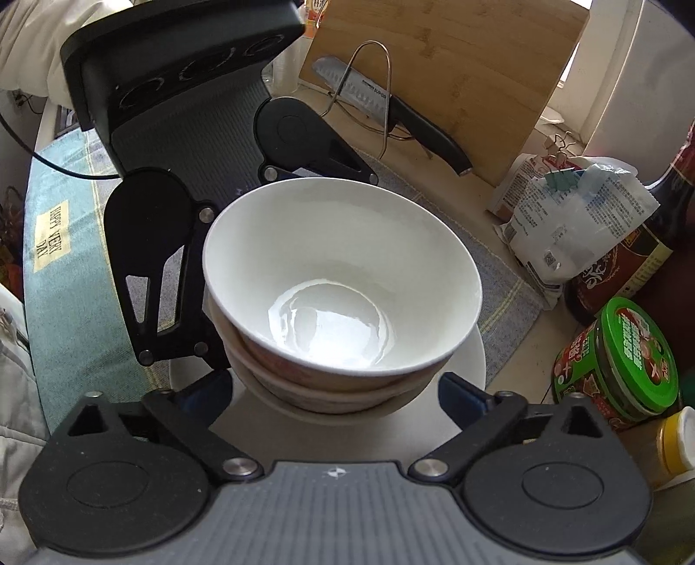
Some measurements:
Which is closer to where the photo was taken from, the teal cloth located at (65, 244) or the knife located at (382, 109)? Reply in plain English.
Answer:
Looking at the teal cloth located at (65, 244) and the knife located at (382, 109), the camera sits closer to the teal cloth.
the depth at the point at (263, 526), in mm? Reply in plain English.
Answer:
The depth of the point at (263, 526) is 41 mm.
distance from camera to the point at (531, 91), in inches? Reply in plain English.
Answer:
The point at (531, 91) appears at a camera distance of 9.1 in.
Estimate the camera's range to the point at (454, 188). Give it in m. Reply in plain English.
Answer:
The point at (454, 188) appears at a camera distance of 0.367 m.
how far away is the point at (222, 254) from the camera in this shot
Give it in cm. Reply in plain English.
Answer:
The z-distance from the camera to the point at (222, 254) is 11.0 cm.
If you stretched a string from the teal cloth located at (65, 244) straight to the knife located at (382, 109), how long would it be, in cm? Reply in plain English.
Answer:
The teal cloth located at (65, 244) and the knife located at (382, 109) sit about 39.8 cm from each other.
